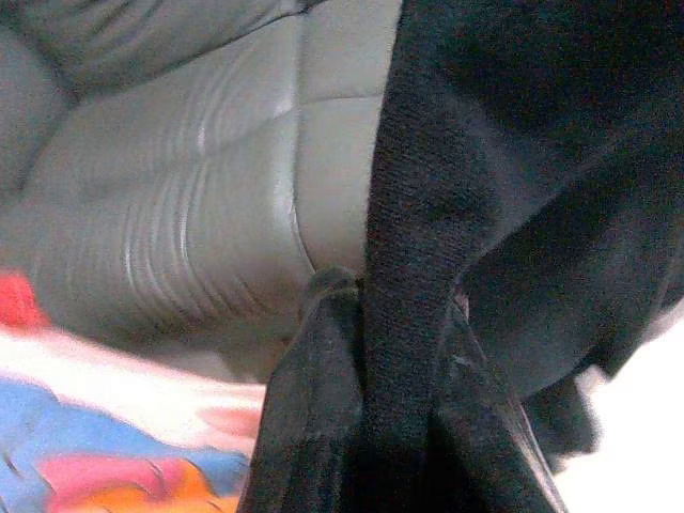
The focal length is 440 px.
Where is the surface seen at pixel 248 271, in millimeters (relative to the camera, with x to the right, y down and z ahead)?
(-114, 18, 502)

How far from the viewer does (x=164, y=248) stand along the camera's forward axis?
534 mm

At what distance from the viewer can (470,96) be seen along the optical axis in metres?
0.07

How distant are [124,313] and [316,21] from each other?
53.7cm

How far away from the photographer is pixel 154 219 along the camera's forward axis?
561 mm

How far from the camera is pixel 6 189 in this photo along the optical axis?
72.5 cm

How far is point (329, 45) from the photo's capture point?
2.101 feet

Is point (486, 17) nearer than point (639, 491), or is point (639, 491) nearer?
point (486, 17)

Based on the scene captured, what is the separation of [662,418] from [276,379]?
2.498ft

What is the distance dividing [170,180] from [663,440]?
794 millimetres

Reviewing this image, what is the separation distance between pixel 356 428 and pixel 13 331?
38.9 cm

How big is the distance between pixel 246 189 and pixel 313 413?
1.640ft

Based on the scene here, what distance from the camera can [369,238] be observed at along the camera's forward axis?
0.199 feet

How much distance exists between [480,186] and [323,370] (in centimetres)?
3.5

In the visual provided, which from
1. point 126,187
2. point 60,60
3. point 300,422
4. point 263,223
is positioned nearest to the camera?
point 300,422

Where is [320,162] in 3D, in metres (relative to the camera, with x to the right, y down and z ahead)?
(-0.031, -0.111, 0.514)

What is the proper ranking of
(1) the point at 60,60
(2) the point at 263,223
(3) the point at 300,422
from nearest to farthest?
(3) the point at 300,422 < (2) the point at 263,223 < (1) the point at 60,60

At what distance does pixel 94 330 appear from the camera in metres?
0.56

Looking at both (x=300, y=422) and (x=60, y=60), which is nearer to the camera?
(x=300, y=422)

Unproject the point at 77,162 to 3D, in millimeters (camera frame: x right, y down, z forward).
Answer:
(-446, -155, 710)

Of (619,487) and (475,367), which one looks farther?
(619,487)

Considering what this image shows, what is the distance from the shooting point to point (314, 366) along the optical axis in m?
0.06

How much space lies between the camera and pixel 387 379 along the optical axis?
0.191 feet
